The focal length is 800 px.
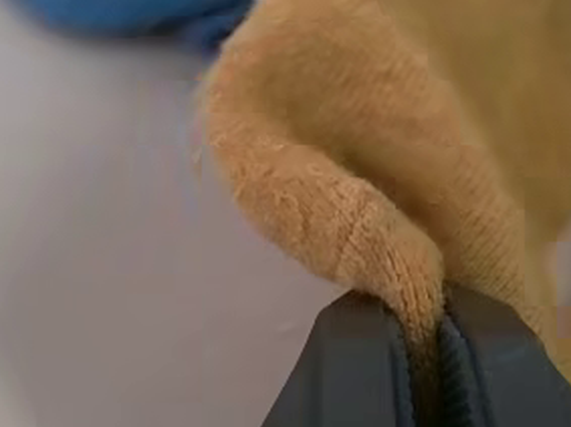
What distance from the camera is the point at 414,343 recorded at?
3.26 inches

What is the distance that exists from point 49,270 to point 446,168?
7.1 centimetres

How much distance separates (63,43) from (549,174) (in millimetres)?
112

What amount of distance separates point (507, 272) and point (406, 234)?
0.021 metres

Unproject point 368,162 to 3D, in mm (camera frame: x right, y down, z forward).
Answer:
(11, -7, 104)

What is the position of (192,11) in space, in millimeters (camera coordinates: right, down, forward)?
(-22, -49, 194)

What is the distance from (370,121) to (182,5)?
0.102 m

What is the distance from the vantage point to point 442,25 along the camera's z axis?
5.30 inches

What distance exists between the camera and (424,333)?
83 millimetres

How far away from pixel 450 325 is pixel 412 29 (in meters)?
0.060

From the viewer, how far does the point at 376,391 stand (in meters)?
0.069

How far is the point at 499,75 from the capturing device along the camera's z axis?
144 mm

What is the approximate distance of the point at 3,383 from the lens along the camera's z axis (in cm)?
11.9

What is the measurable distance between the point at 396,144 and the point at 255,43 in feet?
0.076

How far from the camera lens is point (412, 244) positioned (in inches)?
3.49

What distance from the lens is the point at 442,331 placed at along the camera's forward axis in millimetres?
81

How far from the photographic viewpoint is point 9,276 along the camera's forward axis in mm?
133

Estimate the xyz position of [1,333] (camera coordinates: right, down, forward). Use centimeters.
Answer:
(-4.4, 1.9, 12.5)
